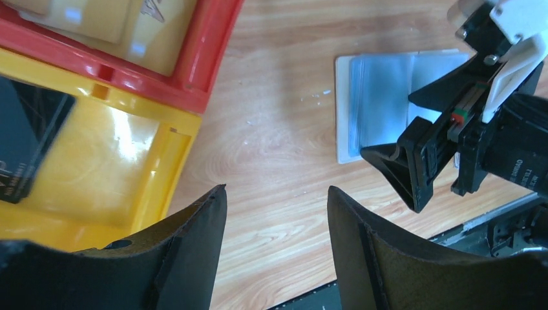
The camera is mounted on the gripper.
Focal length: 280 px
<question>Give me the depth of the point at column 270, row 184. Answer in centimetres. Leave out the unit.</question>
<answer>27</answer>
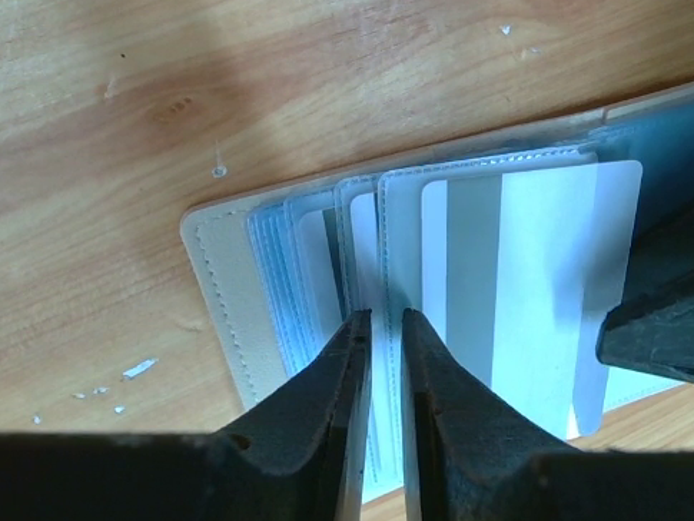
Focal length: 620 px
<question>Give me the depth of the point at column 229, row 122. Answer in centimetres. Leave out the unit.</question>
<answer>13</answer>
